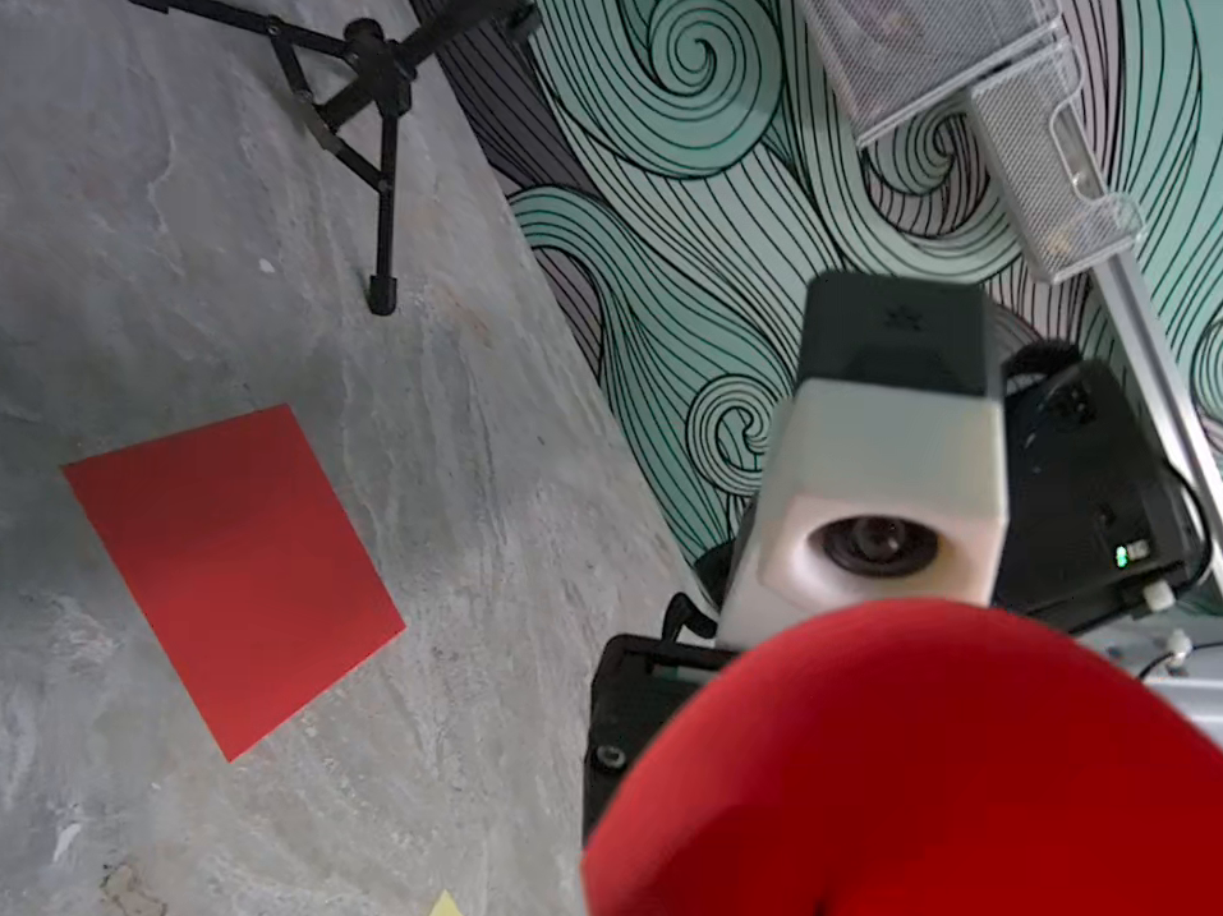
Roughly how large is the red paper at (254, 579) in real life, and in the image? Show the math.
Actual size ≈ 11.9 cm
Edge pixels: (173, 436), (318, 693)
Apparent size = √((318 − 173)² + (693 − 436)²) = 295 px
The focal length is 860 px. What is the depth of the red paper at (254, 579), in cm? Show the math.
Depth = focal length × actual size / apparent size = 860 × 11.9 / 295 = 34.7 cm
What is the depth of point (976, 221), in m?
0.716
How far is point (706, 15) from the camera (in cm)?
72.3
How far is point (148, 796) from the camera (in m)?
0.299
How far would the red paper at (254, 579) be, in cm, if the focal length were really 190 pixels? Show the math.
Depth = focal length × actual size / apparent size = 190 × 11.9 / 295 = 7.7 cm
